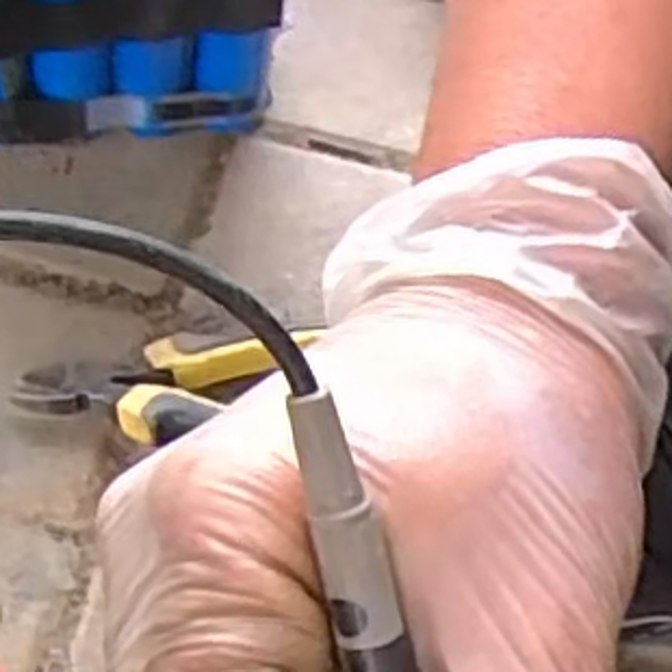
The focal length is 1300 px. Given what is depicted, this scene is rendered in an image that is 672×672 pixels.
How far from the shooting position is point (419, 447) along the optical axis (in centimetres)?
18.1

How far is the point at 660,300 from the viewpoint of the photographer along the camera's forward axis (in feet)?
0.720

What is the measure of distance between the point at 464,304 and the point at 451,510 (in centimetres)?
4.1

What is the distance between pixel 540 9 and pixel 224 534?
11.3 cm

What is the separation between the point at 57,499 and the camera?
1.583ft

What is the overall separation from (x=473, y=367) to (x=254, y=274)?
0.346m

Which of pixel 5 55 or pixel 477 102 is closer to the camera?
pixel 477 102

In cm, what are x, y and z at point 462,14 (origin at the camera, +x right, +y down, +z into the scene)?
(2.3, -5.8, 24.2)

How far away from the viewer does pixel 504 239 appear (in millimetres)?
213

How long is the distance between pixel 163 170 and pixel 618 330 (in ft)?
1.208

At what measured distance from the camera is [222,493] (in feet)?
0.558

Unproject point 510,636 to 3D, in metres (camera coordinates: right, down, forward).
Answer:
(0.023, 0.040, 0.174)

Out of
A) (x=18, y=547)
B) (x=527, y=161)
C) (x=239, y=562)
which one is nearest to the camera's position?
(x=239, y=562)

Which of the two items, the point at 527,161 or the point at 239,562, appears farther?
the point at 527,161

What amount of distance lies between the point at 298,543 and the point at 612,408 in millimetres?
61

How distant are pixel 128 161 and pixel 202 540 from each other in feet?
1.326

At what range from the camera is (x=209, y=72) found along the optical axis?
532 millimetres

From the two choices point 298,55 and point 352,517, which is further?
point 298,55

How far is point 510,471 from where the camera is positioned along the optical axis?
0.184 m

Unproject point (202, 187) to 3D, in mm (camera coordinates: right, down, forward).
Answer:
(-57, -63, 555)

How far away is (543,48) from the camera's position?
0.227 meters

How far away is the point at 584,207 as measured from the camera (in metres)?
0.215

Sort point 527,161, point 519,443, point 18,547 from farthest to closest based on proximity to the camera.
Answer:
point 18,547, point 527,161, point 519,443
